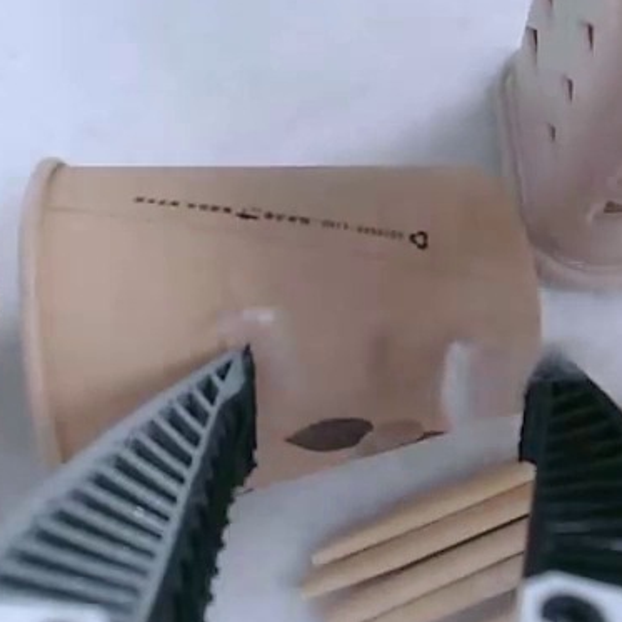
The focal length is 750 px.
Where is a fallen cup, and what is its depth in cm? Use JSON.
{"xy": [262, 279], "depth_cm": 12.5}
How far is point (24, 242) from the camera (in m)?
0.120
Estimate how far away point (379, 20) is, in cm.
21.6
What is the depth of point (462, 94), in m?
0.205
